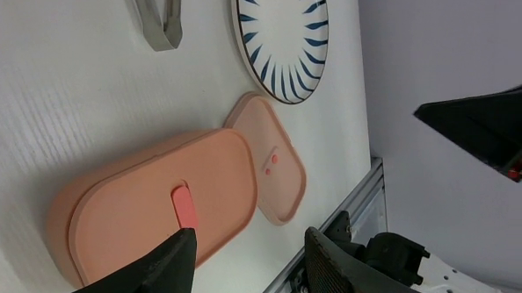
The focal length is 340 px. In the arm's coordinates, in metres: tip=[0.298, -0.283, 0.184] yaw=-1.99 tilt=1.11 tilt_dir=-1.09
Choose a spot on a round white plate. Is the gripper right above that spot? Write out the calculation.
Round white plate: pixel (280, 16)
Where the gripper would land: (108, 211)
Offset right in the image ≈ 0.254 m
Offset up in the image ≈ 0.209 m
Image right, in the arm's axes = (cos(yaw), sin(yaw)) = (cos(-1.99), sin(-1.99)) = (-0.407, -0.913)
Image up, in the arm's axes = (-sin(yaw), cos(yaw)) = (0.913, -0.407)
Move = offset right * image right + offset up * image up = 0.254 * (-0.407, -0.913) + 0.209 * (0.913, -0.407) = (0.087, -0.317) m
Goal = tip + move = (0.298, -0.283) + (0.087, -0.317) = (0.385, -0.600) m
Length of the move = sqrt(0.087^2 + (-0.317)^2) = 0.329 m
Lined up (within 0.02 m)? 0.329 >= 0.02, so no
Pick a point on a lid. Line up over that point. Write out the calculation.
Lid: pixel (279, 167)
Where the gripper would land: (108, 211)
Offset right in the image ≈ 0.271 m
Offset up in the image ≈ 0.022 m
Image right, in the arm's axes = (cos(yaw), sin(yaw)) = (cos(-1.99), sin(-1.99)) = (-0.407, -0.913)
Image up, in the arm's axes = (-sin(yaw), cos(yaw)) = (0.913, -0.407)
Move = offset right * image right + offset up * image up = 0.271 * (-0.407, -0.913) + 0.022 * (0.913, -0.407) = (-0.090, -0.256) m
Goal = tip + move = (0.298, -0.283) + (-0.090, -0.256) = (0.208, -0.539) m
Length of the move = sqrt((-0.090)^2 + (-0.256)^2) = 0.271 m
Lined up to begin with (within 0.02 m)? 0.271 >= 0.02, so no
